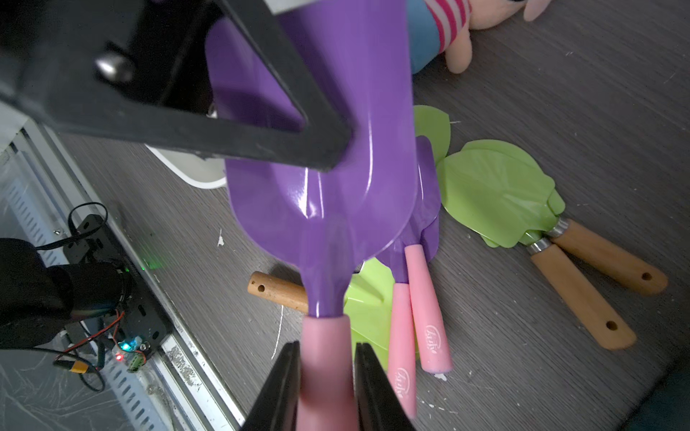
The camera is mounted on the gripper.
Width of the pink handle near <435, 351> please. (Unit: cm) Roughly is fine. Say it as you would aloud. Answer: Two centimetres
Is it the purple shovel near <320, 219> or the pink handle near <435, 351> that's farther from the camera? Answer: The pink handle
